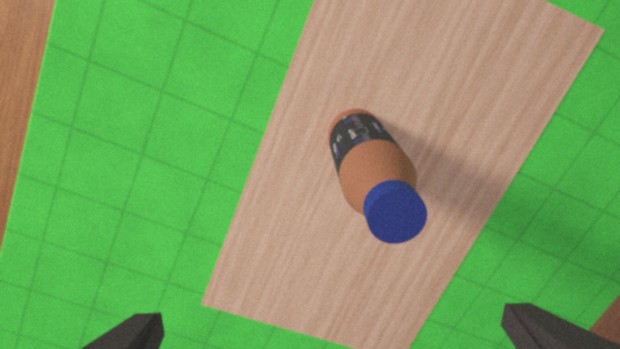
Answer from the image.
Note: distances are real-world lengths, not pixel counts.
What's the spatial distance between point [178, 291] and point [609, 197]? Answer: Around 405 millimetres
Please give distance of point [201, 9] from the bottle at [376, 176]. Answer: Around 185 millimetres
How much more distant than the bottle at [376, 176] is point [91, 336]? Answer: Around 185 millimetres
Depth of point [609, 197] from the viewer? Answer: Around 369 millimetres
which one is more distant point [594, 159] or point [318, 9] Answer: Point [594, 159]
